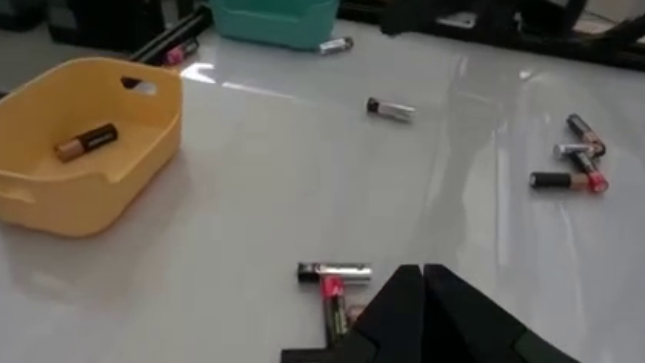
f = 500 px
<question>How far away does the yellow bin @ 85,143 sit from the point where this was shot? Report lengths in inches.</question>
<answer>16.6 in</answer>
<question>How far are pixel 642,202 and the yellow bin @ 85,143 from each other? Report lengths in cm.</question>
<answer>47.7 cm</answer>
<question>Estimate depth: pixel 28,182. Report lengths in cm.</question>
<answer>31.6 cm</answer>
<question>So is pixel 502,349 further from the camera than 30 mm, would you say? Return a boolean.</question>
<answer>true</answer>
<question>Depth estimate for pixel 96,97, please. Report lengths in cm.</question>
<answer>44.9 cm</answer>
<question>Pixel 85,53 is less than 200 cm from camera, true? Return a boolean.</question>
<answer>false</answer>
